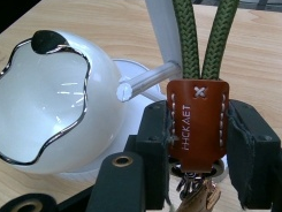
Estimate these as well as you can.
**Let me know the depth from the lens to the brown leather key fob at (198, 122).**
87 mm

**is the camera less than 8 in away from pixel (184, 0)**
yes

